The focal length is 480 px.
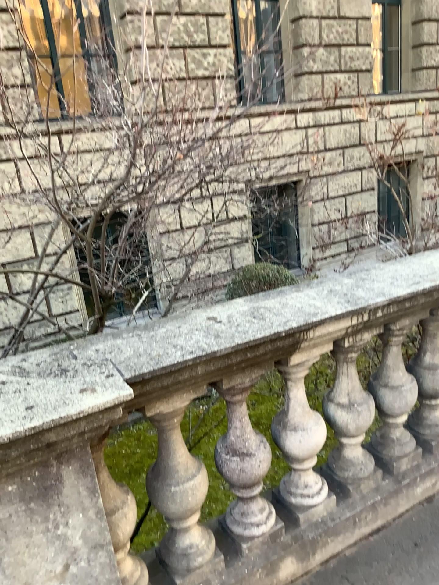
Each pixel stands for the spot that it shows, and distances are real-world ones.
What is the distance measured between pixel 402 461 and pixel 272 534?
2.29 feet

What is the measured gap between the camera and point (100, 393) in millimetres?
1120

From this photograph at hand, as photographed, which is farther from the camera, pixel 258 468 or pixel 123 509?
pixel 258 468

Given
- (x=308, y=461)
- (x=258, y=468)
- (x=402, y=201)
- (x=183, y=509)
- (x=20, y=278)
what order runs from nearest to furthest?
(x=183, y=509)
(x=258, y=468)
(x=308, y=461)
(x=20, y=278)
(x=402, y=201)

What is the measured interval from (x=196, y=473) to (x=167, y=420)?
9.0 inches

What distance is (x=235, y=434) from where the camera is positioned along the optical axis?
166 centimetres

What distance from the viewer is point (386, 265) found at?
6.37 feet

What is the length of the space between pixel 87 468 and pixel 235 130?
4.87ft

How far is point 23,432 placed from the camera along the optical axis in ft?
3.36

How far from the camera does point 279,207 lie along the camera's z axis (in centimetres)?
238

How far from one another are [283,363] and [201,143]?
88 cm

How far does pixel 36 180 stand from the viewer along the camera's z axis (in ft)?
5.87

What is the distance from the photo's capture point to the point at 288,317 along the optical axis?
1.49m

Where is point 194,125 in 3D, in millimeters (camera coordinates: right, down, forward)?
(-95, -628, 1894)

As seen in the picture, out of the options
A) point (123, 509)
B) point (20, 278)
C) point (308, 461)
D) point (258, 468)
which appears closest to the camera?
point (123, 509)

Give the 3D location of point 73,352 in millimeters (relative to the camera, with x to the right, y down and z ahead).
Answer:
(-395, 179, 1316)

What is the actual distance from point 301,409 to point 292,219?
100cm

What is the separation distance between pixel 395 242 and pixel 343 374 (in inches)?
53.9

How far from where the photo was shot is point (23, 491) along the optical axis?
113cm

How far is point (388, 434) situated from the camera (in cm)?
203

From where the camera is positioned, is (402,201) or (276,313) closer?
(276,313)

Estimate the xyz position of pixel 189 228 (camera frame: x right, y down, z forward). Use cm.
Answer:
(-11, -21, 178)

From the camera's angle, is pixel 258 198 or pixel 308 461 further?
pixel 258 198
